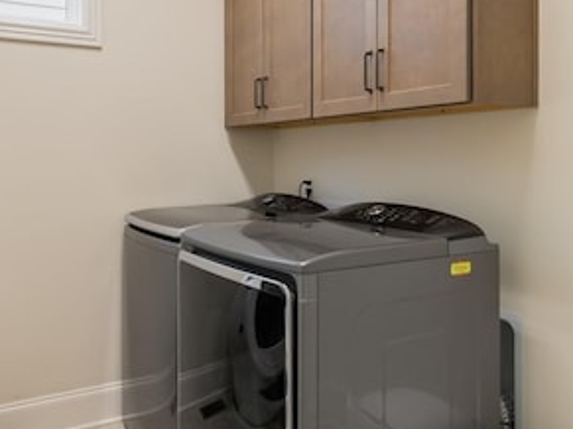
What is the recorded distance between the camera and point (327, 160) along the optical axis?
103 inches

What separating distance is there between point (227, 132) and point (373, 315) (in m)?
1.59

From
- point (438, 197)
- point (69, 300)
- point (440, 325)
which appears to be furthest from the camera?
point (69, 300)

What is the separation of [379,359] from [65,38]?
1.86 meters

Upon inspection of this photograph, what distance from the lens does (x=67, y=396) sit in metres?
2.48

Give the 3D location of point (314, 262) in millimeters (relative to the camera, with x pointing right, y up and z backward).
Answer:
(59, -108, -1340)

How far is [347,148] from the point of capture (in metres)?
2.50

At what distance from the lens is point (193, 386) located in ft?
5.97

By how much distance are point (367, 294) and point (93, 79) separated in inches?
65.5

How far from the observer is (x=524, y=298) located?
6.00 ft

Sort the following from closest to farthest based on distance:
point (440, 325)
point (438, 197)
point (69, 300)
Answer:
1. point (440, 325)
2. point (438, 197)
3. point (69, 300)

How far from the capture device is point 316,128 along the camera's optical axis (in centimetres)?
267

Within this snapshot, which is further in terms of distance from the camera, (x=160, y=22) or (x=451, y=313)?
(x=160, y=22)

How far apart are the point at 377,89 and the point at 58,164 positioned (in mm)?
1433

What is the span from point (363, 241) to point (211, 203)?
1.37 meters

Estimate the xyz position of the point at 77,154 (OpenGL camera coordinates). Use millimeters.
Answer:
(-953, 276, -2400)

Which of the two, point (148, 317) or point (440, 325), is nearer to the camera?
point (440, 325)

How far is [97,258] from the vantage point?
250 centimetres

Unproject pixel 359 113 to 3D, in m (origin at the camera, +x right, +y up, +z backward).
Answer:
(0.25, 0.36, -1.93)

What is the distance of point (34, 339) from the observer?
2.39 meters

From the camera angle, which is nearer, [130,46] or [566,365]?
[566,365]

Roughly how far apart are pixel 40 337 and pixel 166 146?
103 cm

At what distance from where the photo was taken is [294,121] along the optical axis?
2331 mm
